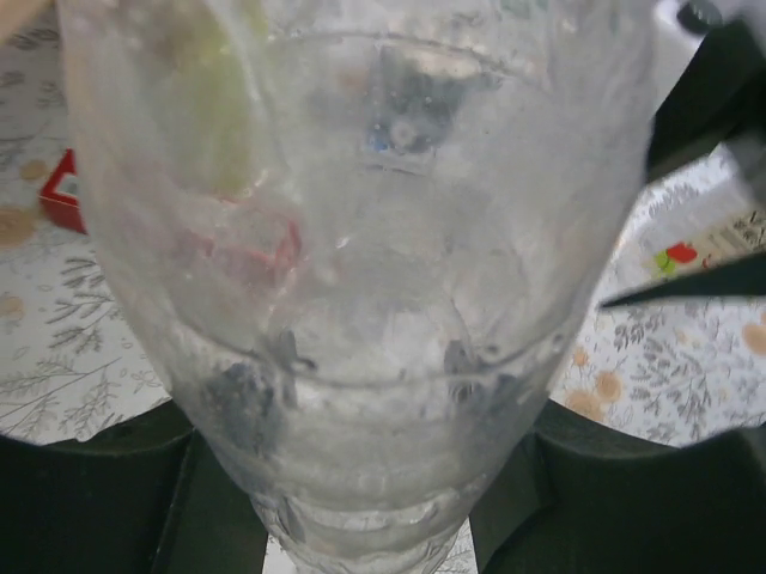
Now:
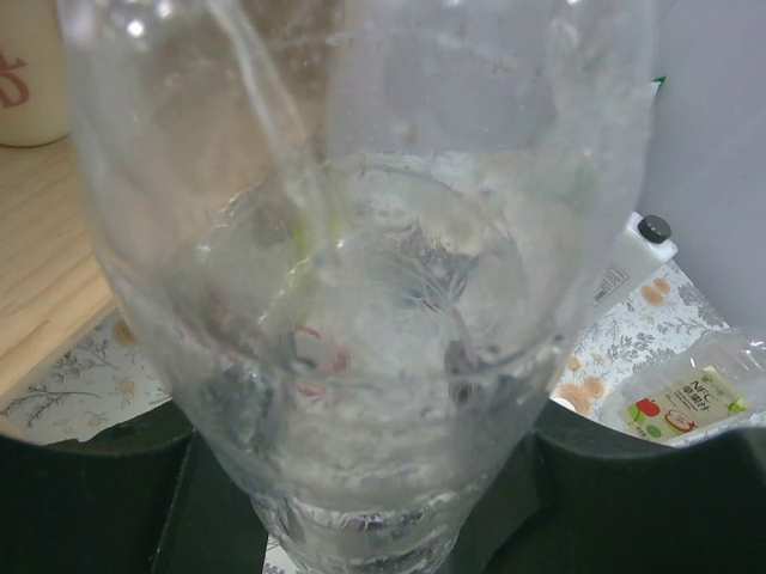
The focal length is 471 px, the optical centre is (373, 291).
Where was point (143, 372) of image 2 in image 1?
[31, 282]
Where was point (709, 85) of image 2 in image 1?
out of view
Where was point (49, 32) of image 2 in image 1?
out of view
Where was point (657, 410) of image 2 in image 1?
[693, 255]
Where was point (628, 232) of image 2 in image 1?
[665, 26]
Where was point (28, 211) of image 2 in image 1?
out of view
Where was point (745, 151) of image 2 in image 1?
out of view
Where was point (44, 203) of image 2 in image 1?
out of view
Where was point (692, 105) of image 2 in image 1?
out of view
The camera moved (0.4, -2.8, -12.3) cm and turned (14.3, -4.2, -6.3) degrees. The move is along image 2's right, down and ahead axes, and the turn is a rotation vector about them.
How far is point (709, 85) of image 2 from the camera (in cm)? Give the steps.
Match in image 1: out of view, so can't triangulate
Depth ≈ 75.2 cm
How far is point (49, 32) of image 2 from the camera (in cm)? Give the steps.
Match in image 1: out of view, so can't triangulate
Depth ≈ 30.5 cm
